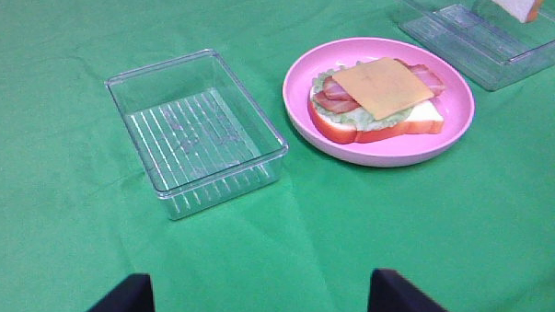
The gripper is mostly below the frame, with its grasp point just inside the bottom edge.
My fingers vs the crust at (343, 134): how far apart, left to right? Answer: 97 mm right
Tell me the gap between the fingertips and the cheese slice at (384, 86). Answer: 446 mm
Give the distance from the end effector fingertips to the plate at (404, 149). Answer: 408 mm
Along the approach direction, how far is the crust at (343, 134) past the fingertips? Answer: 373 mm
